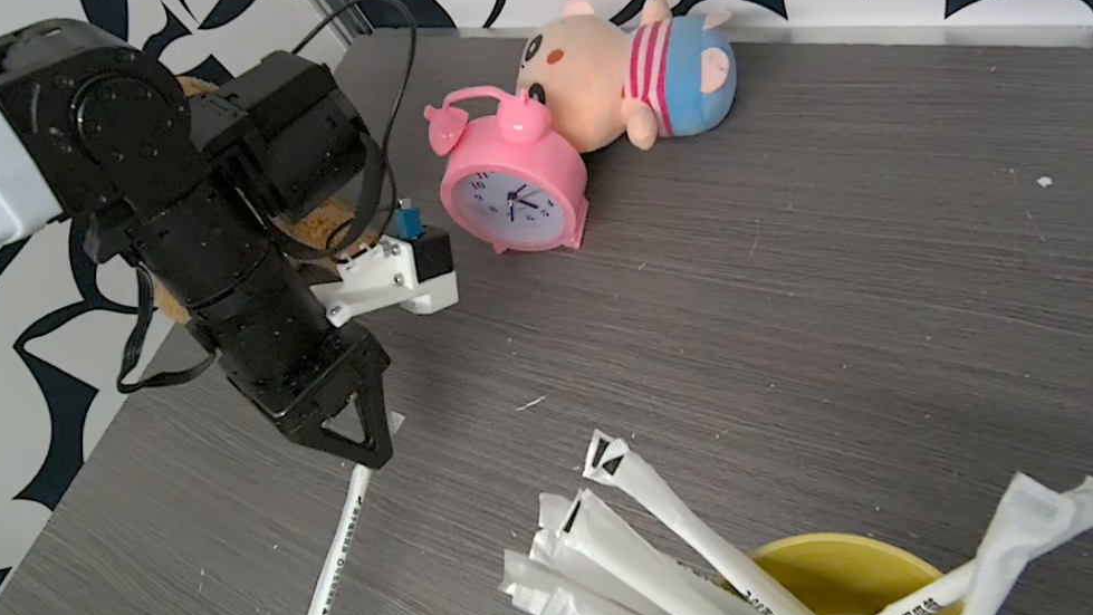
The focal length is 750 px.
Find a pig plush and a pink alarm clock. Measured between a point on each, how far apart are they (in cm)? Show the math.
Pig plush: at (648, 80), depth ≈ 53.8 cm
Pink alarm clock: at (514, 173), depth ≈ 51.4 cm
Gap across the image ≈ 11.4 cm
Depth gap = 53.8 - 51.4 = 2.4 cm
Distance = sqrt(gap across the image^2 + depth gap^2) = sqrt(11.4^2 + 2.4^2) = 11.6 cm
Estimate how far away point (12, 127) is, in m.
0.302
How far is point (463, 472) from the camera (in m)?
0.527
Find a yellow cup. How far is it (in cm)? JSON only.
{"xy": [849, 573], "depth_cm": 27.3}
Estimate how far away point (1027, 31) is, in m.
0.520
